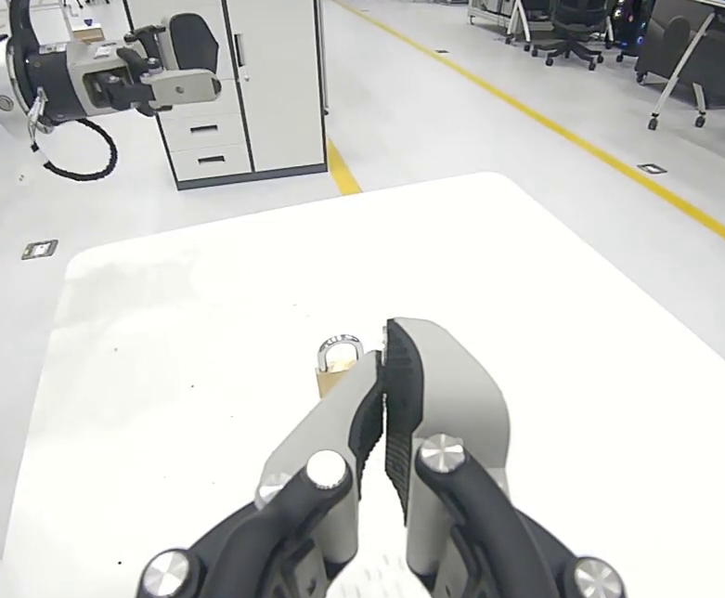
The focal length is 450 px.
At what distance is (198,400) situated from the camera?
374 mm

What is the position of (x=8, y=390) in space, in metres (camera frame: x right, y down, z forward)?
(-1.107, 0.279, 1.333)

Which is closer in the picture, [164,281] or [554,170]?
[164,281]

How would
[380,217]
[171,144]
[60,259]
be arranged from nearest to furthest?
[380,217]
[60,259]
[171,144]

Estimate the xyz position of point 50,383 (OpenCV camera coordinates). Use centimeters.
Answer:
(-29.0, 7.7, 40.2)

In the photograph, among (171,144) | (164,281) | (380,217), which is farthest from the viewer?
(171,144)

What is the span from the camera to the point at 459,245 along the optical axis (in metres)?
0.532

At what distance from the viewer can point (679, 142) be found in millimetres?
2620

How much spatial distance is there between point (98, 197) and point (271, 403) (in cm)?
236.2

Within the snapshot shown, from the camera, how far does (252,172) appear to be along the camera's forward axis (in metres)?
2.253

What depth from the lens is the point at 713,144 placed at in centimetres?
260.1

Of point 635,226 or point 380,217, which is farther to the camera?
point 635,226

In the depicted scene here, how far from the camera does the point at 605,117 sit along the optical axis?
296.3 centimetres

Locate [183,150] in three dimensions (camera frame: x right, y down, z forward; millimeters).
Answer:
(-799, -679, 2089)

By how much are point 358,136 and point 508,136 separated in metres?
0.903

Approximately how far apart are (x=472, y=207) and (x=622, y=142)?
2615mm

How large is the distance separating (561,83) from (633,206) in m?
1.971

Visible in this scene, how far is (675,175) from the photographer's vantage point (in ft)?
7.555

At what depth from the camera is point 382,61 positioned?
4.005m

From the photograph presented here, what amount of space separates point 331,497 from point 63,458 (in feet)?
1.188

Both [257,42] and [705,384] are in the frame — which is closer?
[705,384]

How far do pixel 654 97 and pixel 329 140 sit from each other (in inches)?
95.14

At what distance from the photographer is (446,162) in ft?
8.292
